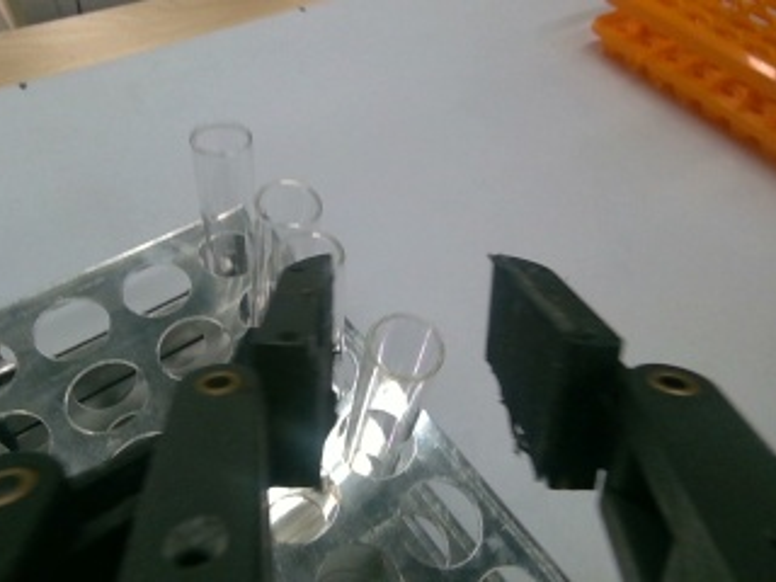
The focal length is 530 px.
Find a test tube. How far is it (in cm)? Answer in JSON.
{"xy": [221, 139], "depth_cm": 12.9}
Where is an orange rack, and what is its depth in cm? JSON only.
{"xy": [765, 61], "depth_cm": 31.7}
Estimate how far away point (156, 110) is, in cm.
30.5
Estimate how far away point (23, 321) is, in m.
0.135
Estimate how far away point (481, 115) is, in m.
0.334
